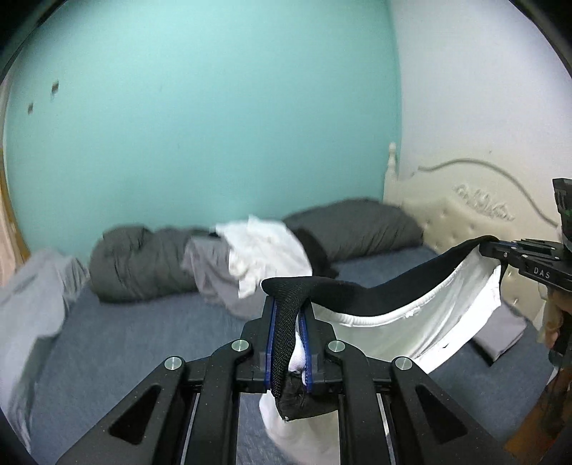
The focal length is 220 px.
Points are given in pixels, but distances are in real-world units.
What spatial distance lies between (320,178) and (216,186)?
0.612 metres

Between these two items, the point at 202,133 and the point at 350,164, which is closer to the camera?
the point at 202,133

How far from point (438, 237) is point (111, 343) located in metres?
1.644

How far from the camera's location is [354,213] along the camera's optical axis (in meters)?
1.171

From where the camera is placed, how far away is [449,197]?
91.8 centimetres

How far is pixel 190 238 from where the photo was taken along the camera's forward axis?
36.86 inches

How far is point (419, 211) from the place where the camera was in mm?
1163

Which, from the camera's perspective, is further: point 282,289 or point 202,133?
point 202,133

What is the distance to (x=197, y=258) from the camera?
837 millimetres

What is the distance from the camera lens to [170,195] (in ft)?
3.449

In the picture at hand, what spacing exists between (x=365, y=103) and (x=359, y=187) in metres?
0.572

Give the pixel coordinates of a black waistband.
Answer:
(384, 299)

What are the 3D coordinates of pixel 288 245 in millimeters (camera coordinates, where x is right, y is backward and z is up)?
(8, -906, -10)

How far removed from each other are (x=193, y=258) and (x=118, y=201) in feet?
2.103

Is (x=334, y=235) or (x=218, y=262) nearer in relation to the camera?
(x=218, y=262)

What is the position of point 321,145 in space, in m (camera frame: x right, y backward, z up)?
(0.203, -1.189, 0.575)

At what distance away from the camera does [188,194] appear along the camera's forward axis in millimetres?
1082

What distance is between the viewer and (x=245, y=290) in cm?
81.4
